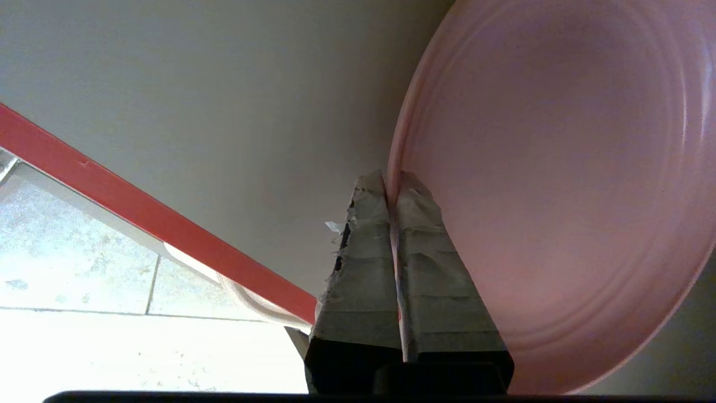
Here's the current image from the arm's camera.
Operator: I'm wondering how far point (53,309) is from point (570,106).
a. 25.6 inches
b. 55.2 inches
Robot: a
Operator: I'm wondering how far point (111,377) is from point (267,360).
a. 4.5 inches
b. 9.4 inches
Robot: b
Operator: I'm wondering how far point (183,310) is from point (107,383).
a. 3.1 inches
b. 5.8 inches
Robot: b
